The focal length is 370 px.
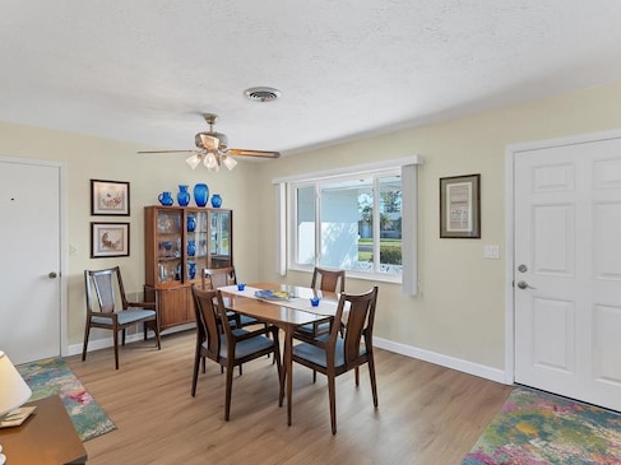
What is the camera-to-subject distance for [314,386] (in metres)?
3.25

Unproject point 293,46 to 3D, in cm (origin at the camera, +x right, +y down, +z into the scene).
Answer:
(-10, -106, 210)

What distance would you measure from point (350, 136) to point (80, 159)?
2953mm

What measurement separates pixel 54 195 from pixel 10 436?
297cm

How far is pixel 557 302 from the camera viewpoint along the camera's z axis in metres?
3.04

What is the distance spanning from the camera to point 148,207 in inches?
173

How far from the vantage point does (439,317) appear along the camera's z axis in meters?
3.72

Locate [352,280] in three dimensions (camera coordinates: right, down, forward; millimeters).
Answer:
(498, 579, 4502)

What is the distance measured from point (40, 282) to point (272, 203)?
2946mm

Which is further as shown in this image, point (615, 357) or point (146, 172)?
point (146, 172)

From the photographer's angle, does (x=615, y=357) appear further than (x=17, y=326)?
No

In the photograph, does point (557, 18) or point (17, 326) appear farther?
point (17, 326)

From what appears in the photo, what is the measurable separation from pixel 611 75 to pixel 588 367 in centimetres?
212

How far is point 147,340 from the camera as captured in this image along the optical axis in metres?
4.33

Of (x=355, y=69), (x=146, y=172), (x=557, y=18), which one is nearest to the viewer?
(x=557, y=18)

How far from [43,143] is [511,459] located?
4721 millimetres

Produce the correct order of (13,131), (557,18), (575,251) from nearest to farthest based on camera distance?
(557,18), (575,251), (13,131)

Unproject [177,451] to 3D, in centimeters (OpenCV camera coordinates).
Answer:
(-83, 136, 231)

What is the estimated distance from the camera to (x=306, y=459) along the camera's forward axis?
2.25 m

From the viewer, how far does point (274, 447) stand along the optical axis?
2359mm

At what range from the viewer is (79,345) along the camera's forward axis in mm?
3949

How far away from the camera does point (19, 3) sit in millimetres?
1654

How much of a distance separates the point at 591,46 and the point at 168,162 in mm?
4207
